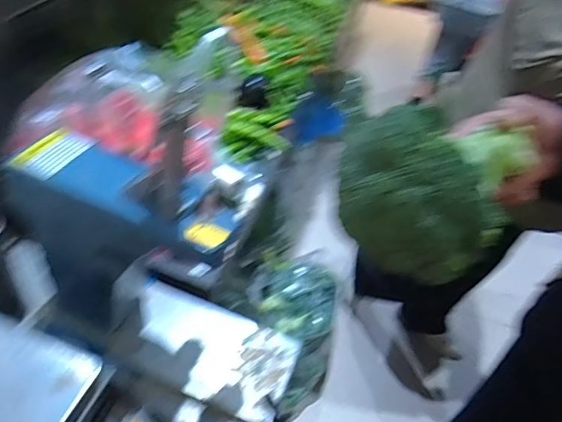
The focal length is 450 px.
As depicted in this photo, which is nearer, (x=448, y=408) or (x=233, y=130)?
(x=233, y=130)

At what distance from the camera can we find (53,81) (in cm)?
88.7

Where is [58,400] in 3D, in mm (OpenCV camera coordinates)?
(-228, 194, 452)

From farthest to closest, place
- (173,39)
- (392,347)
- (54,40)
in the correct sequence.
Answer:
(392,347)
(173,39)
(54,40)

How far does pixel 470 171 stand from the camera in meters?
0.34

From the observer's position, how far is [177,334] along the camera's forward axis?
0.72 metres

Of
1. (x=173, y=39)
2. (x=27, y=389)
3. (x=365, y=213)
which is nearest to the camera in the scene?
(x=365, y=213)

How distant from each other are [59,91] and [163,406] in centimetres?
62.0

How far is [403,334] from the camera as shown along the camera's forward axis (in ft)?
6.02

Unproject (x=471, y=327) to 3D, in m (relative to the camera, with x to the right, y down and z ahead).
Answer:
(0.709, 0.434, 1.742)

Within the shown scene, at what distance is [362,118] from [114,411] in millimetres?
2552

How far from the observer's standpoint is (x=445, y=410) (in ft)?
5.41

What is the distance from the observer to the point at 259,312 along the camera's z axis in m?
1.51

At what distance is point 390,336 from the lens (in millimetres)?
1821

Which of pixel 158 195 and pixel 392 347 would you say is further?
pixel 392 347

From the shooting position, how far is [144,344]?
0.70 metres

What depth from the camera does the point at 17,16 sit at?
3.363 ft

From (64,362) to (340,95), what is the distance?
2.48 m

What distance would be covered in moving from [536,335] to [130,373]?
61.8cm

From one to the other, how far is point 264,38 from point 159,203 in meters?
1.04

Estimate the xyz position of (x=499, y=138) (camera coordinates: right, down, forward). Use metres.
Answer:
(0.183, -0.061, 0.392)

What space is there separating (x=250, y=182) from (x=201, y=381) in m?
0.48

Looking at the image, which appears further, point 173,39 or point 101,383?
point 173,39
